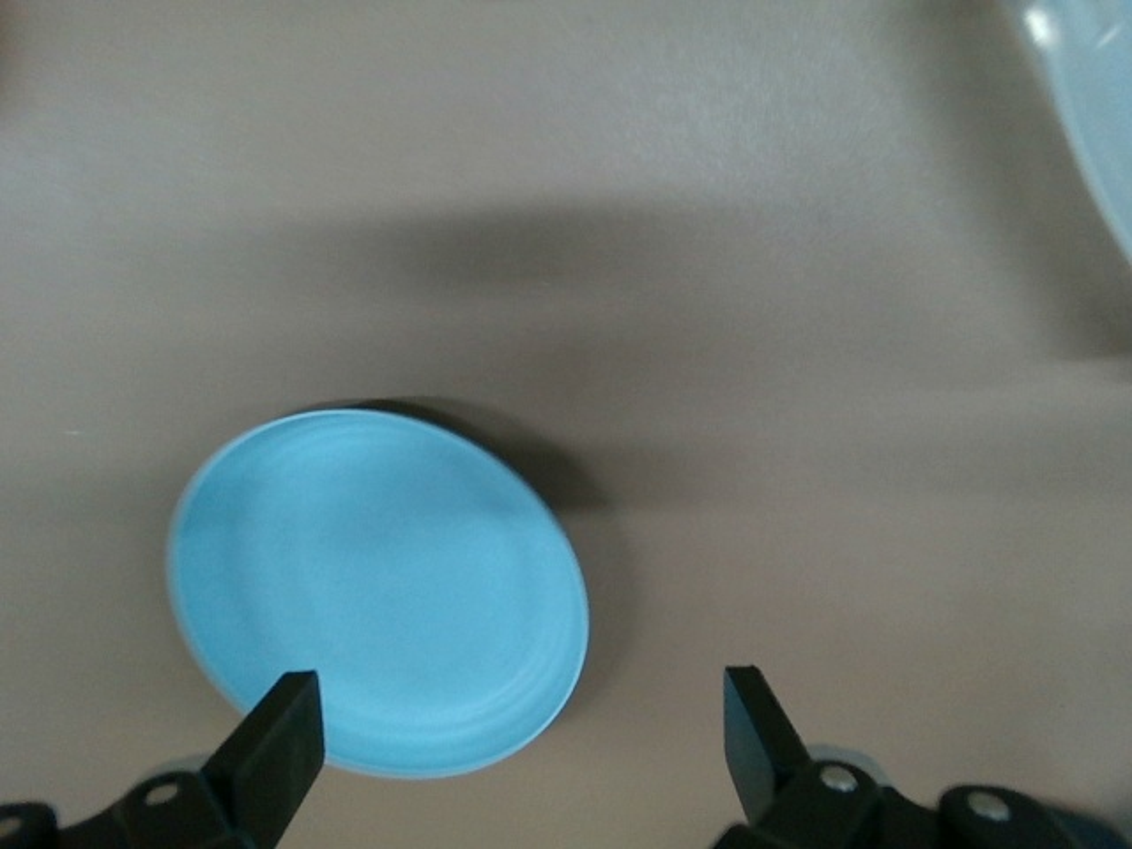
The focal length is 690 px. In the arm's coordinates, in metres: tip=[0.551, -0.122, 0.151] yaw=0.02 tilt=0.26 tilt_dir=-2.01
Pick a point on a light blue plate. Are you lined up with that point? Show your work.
Light blue plate: at (359, 547)
Where the gripper would land: (582, 441)
Offset right in the picture ≈ -0.109 m
Offset up in the picture ≈ -0.057 m
Picture right, in the arm's axes = (cos(yaw), sin(yaw)) = (cos(0.02), sin(0.02)) = (1.000, 0.020)
Picture up, in the arm's axes = (-sin(yaw), cos(yaw)) = (-0.020, 1.000)
Move = offset right · picture right + offset up · picture up = -0.109 · (1.000, 0.020) + (-0.057) · (-0.020, 1.000) = (-0.108, -0.059) m
Goal = tip + move = (0.551, -0.122) + (-0.108, -0.059) = (0.443, -0.181) m
Length of the move = √((-0.108)² + (-0.059)²) = 0.123 m
Lined up (within 0.02 m)? 0.123 ≥ 0.02, so no
